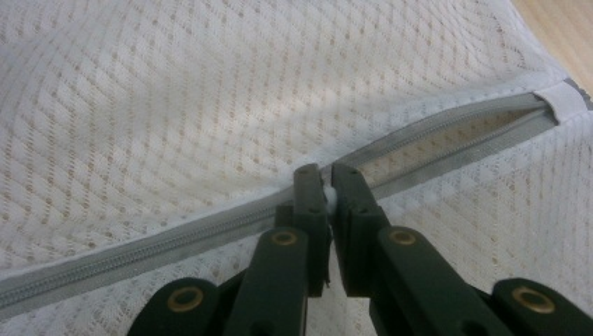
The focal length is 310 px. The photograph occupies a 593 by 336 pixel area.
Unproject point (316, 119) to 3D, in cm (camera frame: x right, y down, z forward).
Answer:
(0.9, -2.0, 12.6)

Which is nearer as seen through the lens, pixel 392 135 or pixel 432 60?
pixel 392 135

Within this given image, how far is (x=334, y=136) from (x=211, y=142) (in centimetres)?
5.1

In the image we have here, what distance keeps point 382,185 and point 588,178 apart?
83mm

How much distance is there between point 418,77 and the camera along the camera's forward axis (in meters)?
0.142

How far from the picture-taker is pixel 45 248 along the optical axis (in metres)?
0.092

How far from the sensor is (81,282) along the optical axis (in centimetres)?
8.8

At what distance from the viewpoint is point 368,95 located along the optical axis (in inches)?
5.42

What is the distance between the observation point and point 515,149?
11.1cm

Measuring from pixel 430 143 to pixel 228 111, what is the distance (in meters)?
0.081

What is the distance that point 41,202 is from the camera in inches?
4.51

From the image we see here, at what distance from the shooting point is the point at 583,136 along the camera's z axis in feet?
0.385

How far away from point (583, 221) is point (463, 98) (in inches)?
2.45

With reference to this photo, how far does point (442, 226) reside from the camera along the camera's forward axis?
105 millimetres

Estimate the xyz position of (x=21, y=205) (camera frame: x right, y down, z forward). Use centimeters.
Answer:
(-10.3, 1.4, 11.3)

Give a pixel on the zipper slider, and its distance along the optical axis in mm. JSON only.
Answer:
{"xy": [326, 191], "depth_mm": 89}

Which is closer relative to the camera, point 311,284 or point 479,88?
point 311,284
